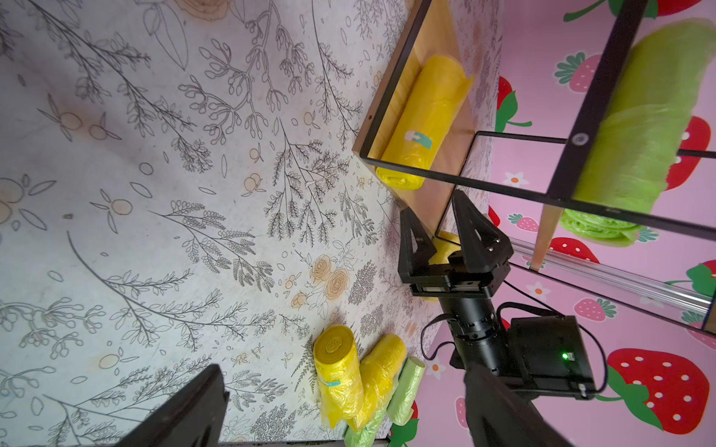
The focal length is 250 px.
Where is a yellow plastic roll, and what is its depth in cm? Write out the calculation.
Pixel: (334, 346)
Opposite edges: (332, 325), (344, 419)
Apparent size = √((344 - 332)² + (419 - 325)²) = 95 px
Real size ≈ 11.8 cm
Depth = focal length × real size / apparent size = 250 × 11.8 / 95 = 31.1 cm
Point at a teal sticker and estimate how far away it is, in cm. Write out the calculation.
Pixel: (421, 138)
Opposite edges: (405, 133), (431, 144)
Apparent size = √((431 - 405)² + (144 - 133)²) = 28 px
Real size ≈ 2.8 cm
Depth = focal length × real size / apparent size = 250 × 2.8 / 28 = 25.0 cm
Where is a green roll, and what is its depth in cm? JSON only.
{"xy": [414, 370], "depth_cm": 58.1}
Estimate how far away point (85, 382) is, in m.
0.141
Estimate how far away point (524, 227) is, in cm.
79.7
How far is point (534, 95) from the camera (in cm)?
50.9
